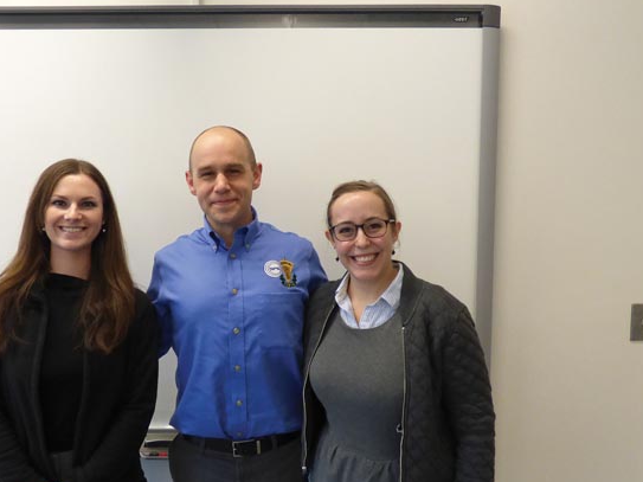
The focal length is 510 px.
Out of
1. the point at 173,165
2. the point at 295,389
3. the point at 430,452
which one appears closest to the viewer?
the point at 430,452

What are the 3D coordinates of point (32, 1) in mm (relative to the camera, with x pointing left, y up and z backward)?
(905, 748, -1526)

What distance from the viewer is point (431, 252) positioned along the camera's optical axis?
1.67m

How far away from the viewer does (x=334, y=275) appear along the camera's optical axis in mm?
1632

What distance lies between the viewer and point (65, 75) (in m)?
1.52

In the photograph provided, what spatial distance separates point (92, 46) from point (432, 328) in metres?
1.29

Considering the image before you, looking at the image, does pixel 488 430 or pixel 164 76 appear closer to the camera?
pixel 488 430

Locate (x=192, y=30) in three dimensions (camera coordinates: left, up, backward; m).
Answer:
(0.40, 0.65, -1.54)

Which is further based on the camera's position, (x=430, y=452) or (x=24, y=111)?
(x=24, y=111)

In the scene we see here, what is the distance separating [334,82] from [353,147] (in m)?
0.21

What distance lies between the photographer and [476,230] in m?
1.66

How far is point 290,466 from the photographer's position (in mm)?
1319

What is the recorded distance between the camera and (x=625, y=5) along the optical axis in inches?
66.5

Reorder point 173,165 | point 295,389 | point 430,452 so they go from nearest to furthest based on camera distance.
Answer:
point 430,452 < point 295,389 < point 173,165

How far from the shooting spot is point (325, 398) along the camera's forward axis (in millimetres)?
1171

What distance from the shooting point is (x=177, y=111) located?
156 centimetres

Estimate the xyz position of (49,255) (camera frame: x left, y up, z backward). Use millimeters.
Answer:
(685, -36, -1223)

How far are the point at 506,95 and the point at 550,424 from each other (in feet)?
3.60

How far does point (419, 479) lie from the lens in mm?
1104

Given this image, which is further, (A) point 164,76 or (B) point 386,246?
(A) point 164,76

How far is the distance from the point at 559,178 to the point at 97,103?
1.49 metres

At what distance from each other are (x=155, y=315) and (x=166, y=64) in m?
0.79

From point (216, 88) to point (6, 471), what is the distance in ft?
3.85
